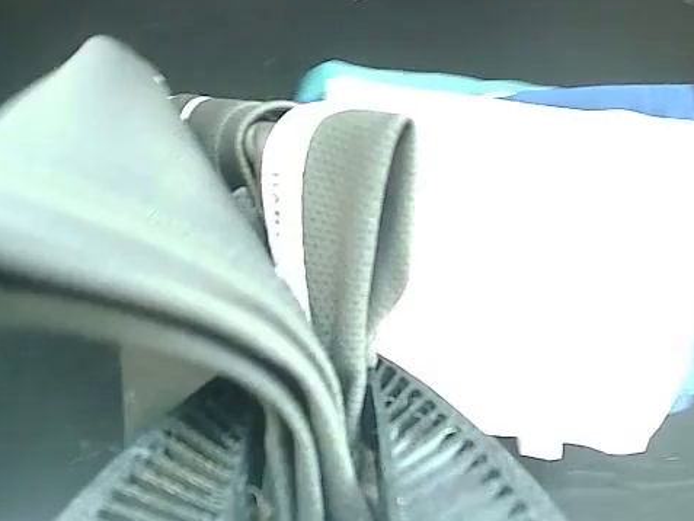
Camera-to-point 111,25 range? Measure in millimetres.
322

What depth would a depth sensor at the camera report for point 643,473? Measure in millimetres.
323

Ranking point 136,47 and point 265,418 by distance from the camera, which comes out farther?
point 136,47

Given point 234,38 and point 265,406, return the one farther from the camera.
point 234,38

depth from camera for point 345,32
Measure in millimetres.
343

